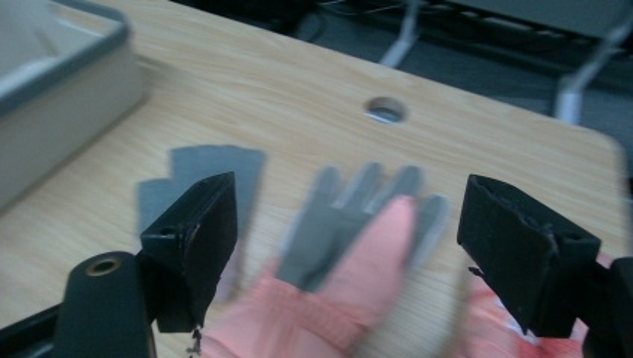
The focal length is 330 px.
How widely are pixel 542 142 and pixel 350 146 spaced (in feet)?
0.72

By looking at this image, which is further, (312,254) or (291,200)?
(291,200)

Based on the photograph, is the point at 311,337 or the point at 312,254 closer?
the point at 311,337

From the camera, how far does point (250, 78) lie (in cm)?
41.4

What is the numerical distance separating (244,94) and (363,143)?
158 mm

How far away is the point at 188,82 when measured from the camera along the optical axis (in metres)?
0.40

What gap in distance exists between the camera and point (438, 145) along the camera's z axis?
13.84 inches

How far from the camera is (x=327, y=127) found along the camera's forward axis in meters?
0.36

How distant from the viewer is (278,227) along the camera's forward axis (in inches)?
11.13

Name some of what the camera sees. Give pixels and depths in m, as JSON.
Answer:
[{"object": "pink glove", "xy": [336, 297], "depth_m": 0.208}]

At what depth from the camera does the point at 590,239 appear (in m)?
0.06

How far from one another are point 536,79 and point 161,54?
163.9cm

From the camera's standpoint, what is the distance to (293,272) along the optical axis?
222 mm

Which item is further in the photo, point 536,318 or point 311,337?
point 311,337

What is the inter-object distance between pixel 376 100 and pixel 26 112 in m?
0.34

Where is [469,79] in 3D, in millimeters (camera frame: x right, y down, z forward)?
(697, -449, 1465)

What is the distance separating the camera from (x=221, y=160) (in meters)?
0.32

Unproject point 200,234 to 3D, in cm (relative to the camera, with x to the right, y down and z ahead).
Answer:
(-2.5, 1.2, 7.1)
